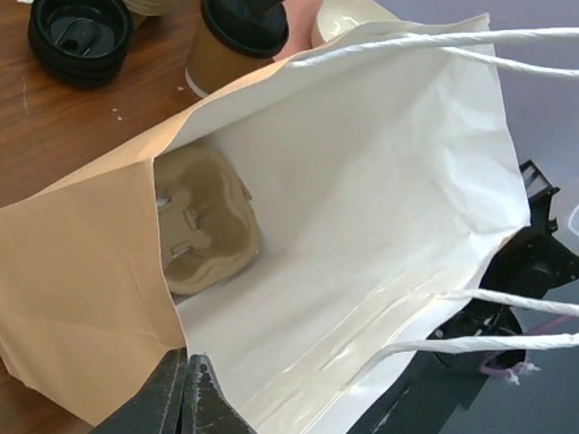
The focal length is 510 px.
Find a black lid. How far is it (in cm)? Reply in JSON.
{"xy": [81, 22], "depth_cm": 47.2}
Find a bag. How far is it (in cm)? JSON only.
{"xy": [369, 144], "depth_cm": 29.9}
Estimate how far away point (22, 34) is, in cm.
48.3
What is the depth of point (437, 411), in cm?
50.5
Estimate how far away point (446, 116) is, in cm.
28.4
